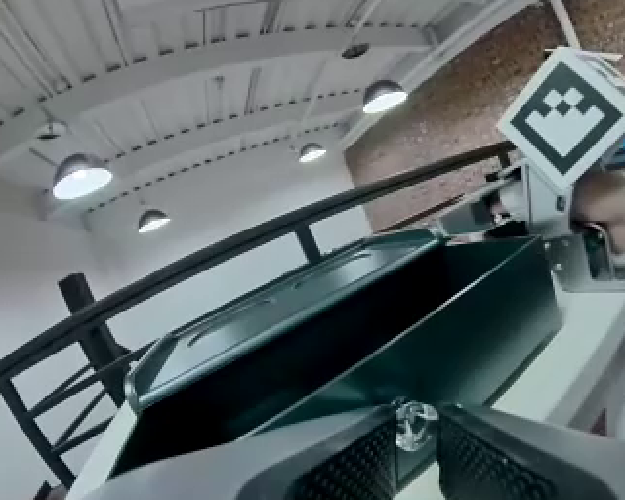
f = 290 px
| estimated 3D distance, the surface at column 411, row 366 to the surface at column 493, row 55 (feet) | 13.1 |
| estimated 3D distance, the surface at column 258, row 69 to the surface at column 493, row 436 (feet) | 13.1 |
| estimated 3D distance, the surface at column 522, row 8 to the surface at column 264, row 73 (feet) | 9.9 |
| the surface at column 176, row 391/the surface at column 264, row 73 farther from lens | surface at column 264, row 73 |
| farther one between the surface at column 411, row 366 and the surface at column 493, row 436 | surface at column 411, row 366 |
